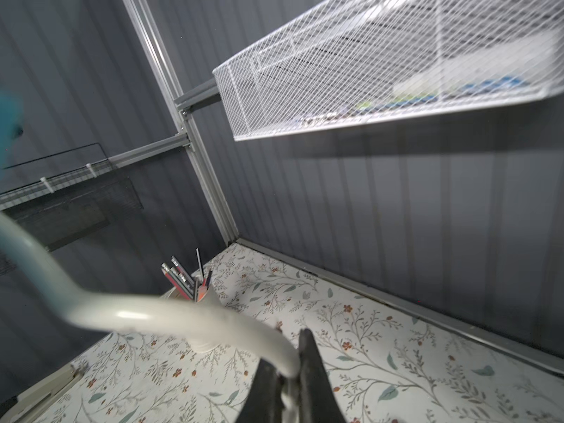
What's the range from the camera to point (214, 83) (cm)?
56.1

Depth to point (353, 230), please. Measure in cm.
49.1

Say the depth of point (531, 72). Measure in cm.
15.1

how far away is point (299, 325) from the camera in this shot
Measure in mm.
478

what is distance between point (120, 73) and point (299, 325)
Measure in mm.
754

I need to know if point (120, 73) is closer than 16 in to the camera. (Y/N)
N

